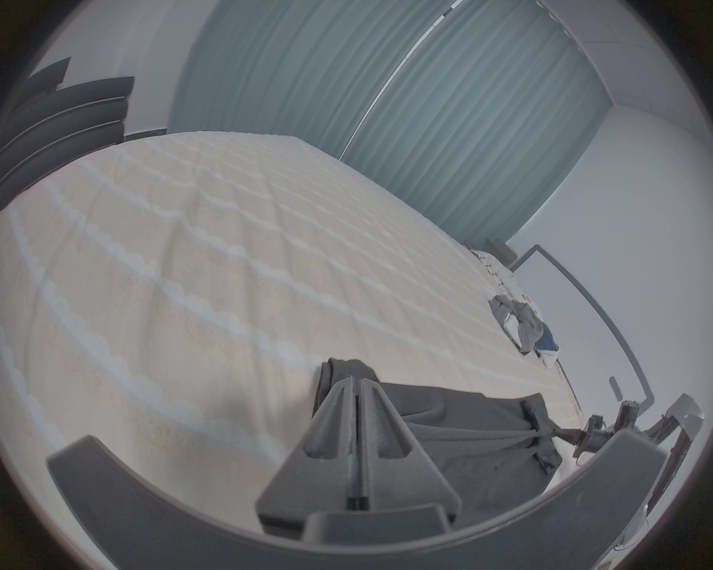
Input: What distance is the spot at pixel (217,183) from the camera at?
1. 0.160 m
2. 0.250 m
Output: 2.
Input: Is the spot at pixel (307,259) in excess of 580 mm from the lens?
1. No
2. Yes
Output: 1.
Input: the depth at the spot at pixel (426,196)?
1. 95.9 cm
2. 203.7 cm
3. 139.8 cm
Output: 3.
